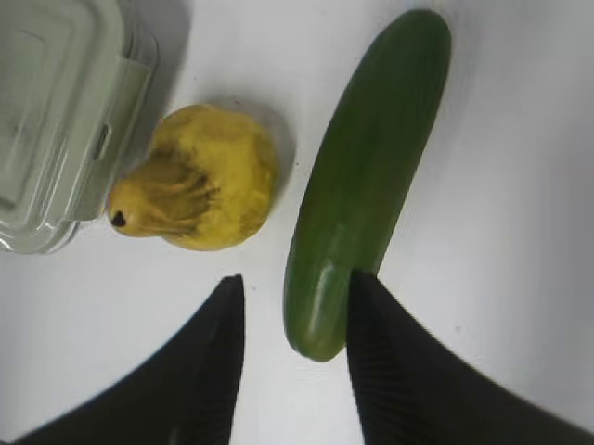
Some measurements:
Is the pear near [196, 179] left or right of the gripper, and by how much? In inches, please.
Left by 1.6 inches
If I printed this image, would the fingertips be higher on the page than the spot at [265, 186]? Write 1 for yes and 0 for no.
0
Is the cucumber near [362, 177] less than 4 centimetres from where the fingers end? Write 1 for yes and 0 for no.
0
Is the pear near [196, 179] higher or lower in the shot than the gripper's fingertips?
Higher
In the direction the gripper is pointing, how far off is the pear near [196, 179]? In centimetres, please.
8.7 centimetres
